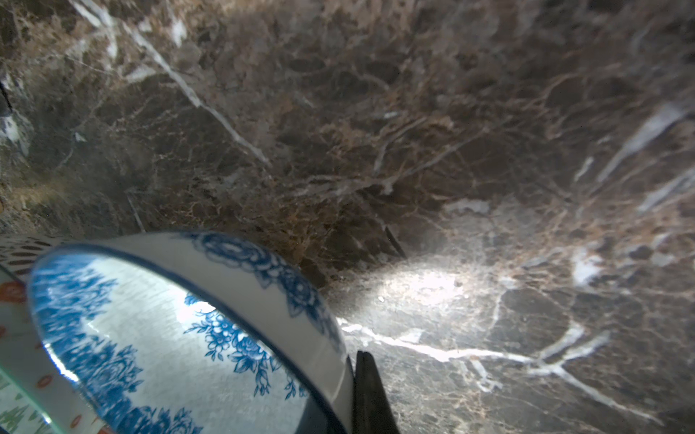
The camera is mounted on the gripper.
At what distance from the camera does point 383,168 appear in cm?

9.8 cm.

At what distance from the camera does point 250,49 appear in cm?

9.7 cm.

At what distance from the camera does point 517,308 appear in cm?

10.3 cm.

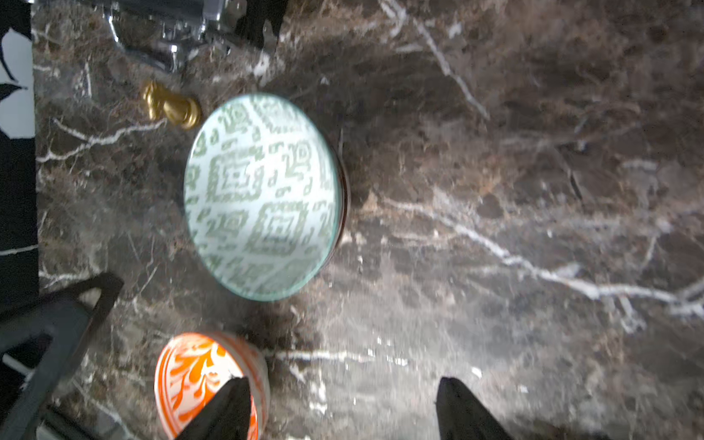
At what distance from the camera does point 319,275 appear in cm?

25.2 cm.

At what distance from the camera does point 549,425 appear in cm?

19.8 cm.

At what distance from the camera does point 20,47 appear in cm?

39.8 cm.

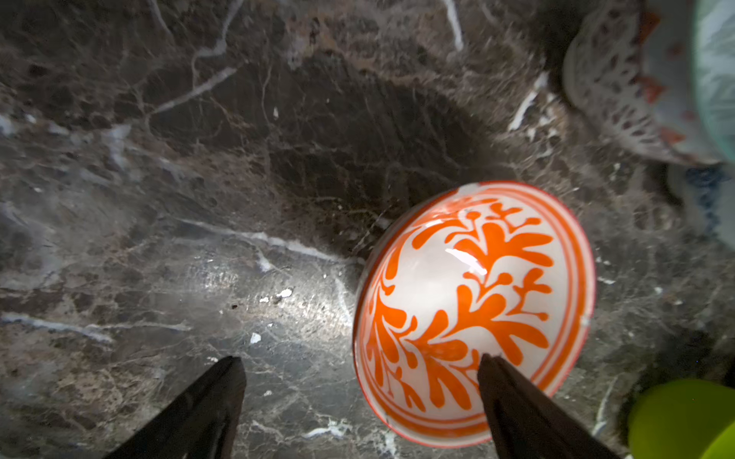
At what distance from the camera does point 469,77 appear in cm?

14.9 cm.

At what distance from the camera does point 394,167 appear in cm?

15.0 cm.

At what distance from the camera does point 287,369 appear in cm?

15.8 cm.

